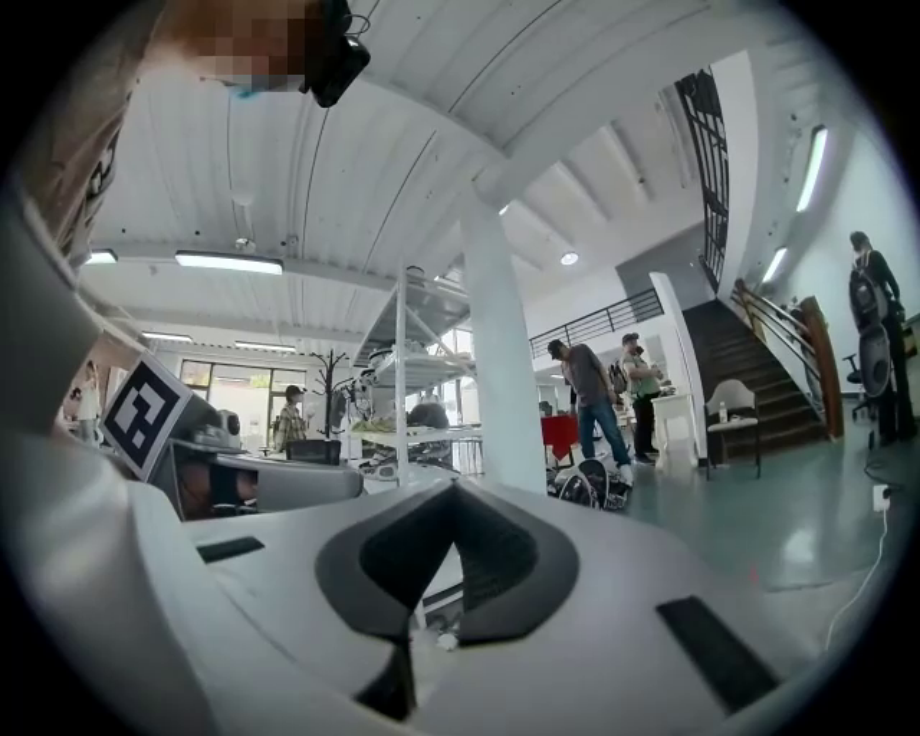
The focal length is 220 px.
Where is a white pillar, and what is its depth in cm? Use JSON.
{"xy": [502, 374], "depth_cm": 104.1}
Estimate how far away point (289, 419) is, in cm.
203.2
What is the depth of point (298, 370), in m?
4.486
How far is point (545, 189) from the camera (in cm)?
366.4
